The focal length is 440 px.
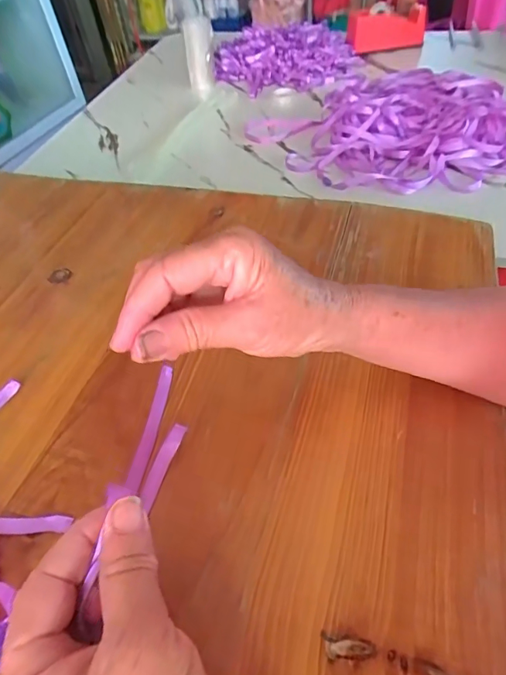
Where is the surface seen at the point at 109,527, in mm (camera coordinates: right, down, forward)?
(-60, 79, 181)

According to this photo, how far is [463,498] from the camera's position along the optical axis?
26.8 centimetres

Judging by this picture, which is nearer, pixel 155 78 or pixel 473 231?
pixel 473 231

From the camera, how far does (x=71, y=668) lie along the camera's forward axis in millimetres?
146

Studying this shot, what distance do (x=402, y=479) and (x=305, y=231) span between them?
10.14 inches

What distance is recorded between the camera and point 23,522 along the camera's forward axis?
26.7 centimetres

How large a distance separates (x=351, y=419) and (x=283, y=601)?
0.385ft

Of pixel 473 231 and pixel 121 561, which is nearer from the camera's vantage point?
pixel 121 561

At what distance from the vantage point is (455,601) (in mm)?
231

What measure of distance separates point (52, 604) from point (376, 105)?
66.5 centimetres

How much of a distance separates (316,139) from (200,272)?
0.533 meters

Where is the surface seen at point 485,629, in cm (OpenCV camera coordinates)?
(11.9, 15.0, 22.3)

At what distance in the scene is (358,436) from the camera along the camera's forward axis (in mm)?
290

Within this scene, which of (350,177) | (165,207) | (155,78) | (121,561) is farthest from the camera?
(155,78)

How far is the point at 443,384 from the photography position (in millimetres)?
300

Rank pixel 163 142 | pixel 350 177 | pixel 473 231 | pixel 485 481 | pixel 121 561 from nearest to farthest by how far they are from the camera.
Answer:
pixel 121 561 → pixel 485 481 → pixel 473 231 → pixel 350 177 → pixel 163 142

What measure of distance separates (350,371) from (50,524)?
8.46 inches

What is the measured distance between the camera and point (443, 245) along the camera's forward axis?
41.8cm

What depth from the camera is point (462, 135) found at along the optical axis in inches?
23.55

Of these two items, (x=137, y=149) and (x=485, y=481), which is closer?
(x=485, y=481)

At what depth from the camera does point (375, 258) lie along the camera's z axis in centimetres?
40.7

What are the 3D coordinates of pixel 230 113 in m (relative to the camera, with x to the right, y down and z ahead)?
(-0.039, -0.392, 0.763)

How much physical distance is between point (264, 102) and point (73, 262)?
51.7 centimetres
